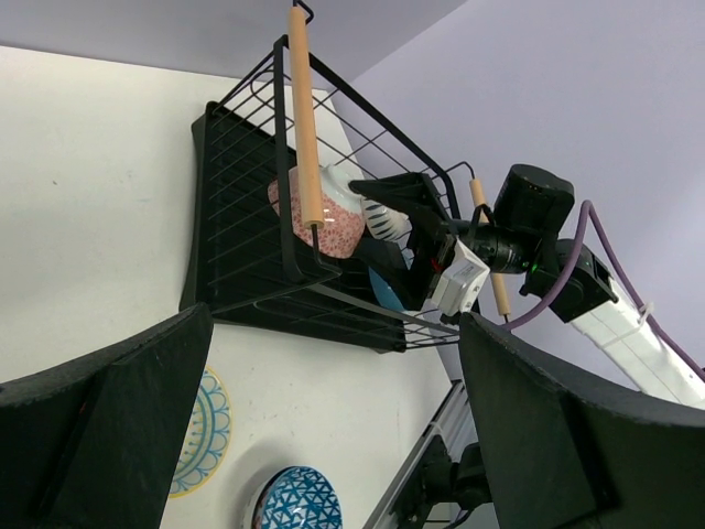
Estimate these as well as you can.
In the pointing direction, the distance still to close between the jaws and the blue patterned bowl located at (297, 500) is 2.5 cm.
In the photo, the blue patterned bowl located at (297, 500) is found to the left of the gripper.
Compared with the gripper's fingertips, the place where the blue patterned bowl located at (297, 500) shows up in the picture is lower.
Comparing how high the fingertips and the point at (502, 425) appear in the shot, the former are higher.
